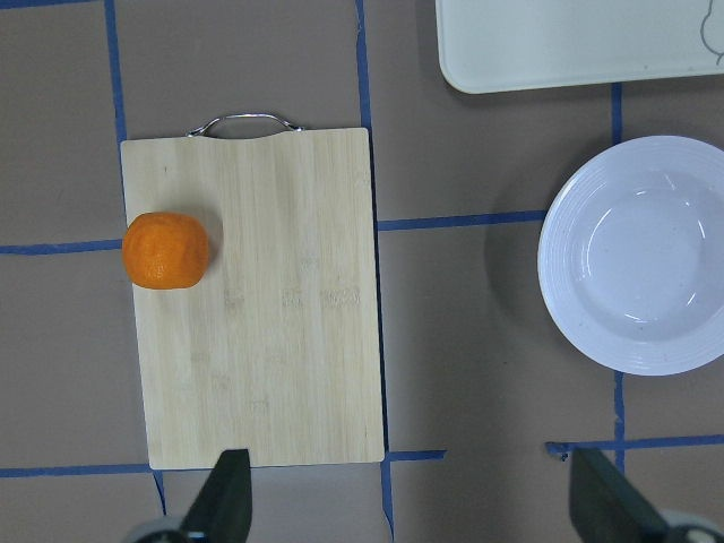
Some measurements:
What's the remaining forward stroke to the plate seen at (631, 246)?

35.8 centimetres.

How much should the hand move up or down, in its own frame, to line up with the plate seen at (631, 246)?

Up 4.4 centimetres.

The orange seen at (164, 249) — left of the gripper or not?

Yes.

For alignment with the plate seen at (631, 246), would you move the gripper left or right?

Right.

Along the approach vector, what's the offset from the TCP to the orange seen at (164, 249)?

29.0 centimetres.

